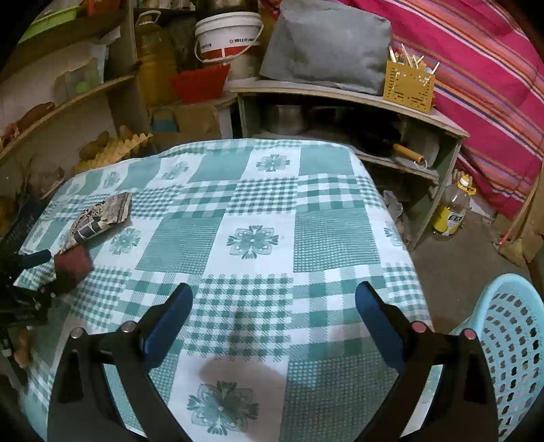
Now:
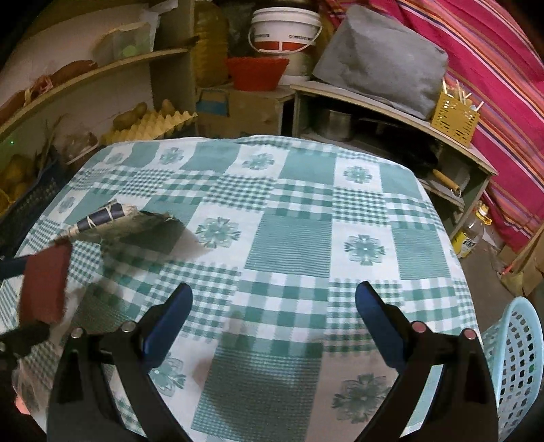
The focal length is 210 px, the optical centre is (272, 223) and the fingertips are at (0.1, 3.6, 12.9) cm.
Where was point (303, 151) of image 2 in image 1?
[219, 151]
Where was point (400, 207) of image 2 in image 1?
[316, 187]
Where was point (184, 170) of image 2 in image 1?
[117, 191]
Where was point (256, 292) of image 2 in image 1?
[138, 289]
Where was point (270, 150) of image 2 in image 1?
[187, 158]
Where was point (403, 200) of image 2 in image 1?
[323, 179]
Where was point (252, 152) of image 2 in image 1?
[171, 163]
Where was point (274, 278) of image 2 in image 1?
[155, 276]
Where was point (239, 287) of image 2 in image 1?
[127, 286]
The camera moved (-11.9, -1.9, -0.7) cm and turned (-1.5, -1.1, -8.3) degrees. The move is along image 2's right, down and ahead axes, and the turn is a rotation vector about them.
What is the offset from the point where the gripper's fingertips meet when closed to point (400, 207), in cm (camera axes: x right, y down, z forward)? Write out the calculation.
In image 1: (316, 187)
Lens distortion: too large to triangulate
Depth ~ 26.3 cm
Right of the camera ~ 18.5 cm
Down from the camera ~ -2.3 cm
Offset = (right, down, depth) - fingertips = (18.5, -2.3, 26.3) - (0.1, 3.6, 12.9) = (18.4, -5.9, 13.4) cm
Would closing now pinch that exact spot? no
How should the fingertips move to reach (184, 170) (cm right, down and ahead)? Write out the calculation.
In image 1: (117, 191)
Lens distortion: too large to triangulate
Depth ~ 30.4 cm
Right of the camera ~ -14.0 cm
Down from the camera ~ -8.3 cm
Offset = (right, down, depth) - fingertips = (-14.0, -8.3, 30.4) - (0.1, 3.6, 12.9) = (-14.1, -11.9, 17.5) cm
Would closing now pinch that exact spot? no
